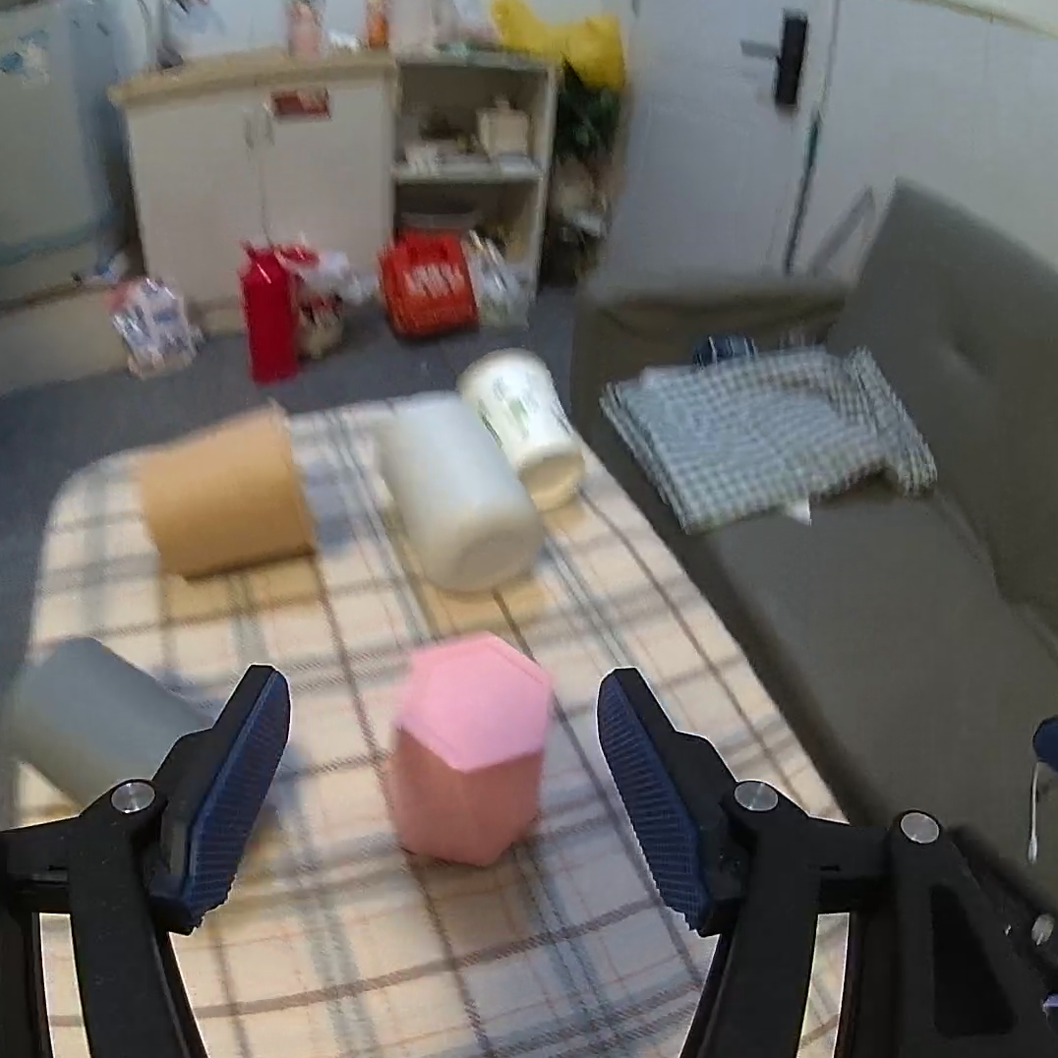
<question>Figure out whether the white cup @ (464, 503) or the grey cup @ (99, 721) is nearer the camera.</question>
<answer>The grey cup.</answer>
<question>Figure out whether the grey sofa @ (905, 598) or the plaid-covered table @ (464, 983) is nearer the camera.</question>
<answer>The plaid-covered table.</answer>
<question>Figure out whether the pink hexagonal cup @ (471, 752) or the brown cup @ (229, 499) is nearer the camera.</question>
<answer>The pink hexagonal cup.</answer>
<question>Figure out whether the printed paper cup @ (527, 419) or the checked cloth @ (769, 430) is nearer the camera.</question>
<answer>The printed paper cup.</answer>
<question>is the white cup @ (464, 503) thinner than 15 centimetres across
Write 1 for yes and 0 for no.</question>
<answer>1</answer>
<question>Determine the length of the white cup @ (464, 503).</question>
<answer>12.5 centimetres.</answer>
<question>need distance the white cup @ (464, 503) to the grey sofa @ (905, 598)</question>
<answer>67.4 centimetres.</answer>
